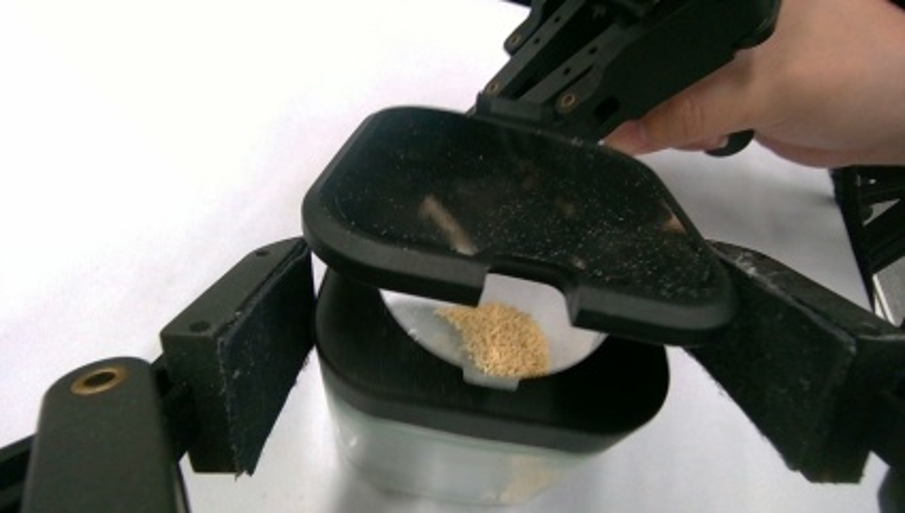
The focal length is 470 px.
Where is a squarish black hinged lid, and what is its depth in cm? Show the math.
Location: (451, 197)
Opposite edges: (319, 180), (716, 260)
Size in pixels = √((716 - 319)² + (260 - 180)²) = 405 px
Physical size ≈ 6.8 cm
Distance from the camera = focal length × physical size / size in pixels = 470 × 6.8 / 405 = 7.9 cm
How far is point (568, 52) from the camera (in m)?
0.17
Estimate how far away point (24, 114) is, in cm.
21.3
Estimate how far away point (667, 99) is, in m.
0.15
